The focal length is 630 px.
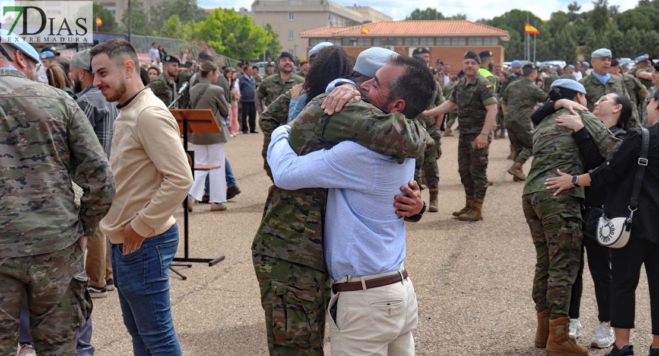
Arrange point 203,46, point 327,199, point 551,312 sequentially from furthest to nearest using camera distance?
1. point 203,46
2. point 551,312
3. point 327,199

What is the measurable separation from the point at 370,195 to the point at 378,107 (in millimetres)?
351

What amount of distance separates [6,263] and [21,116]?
24.0 inches

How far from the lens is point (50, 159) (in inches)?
106

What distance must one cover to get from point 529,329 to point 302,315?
284 centimetres

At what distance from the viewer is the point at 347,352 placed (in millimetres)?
2531

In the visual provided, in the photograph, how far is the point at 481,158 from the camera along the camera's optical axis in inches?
329

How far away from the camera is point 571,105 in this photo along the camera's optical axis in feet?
14.6

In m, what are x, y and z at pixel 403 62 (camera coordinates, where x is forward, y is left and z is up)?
(2.48, -0.29, 0.45)

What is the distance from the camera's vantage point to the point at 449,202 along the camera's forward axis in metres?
9.88

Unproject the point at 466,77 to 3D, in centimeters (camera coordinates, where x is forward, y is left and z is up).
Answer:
(845, -183, 134)

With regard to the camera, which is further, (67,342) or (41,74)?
(41,74)

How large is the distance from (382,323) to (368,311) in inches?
3.0

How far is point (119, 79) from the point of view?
127 inches

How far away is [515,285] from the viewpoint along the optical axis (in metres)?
5.91

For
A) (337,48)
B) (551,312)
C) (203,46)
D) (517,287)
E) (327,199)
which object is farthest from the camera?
(203,46)

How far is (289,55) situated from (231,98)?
32.7 feet

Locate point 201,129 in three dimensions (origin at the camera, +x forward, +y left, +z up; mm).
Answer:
(7066, 1428, 540)

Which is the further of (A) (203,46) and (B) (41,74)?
(A) (203,46)

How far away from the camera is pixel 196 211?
9.08 metres

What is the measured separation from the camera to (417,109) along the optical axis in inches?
99.6

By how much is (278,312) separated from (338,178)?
0.65 m

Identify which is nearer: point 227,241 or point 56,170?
point 56,170
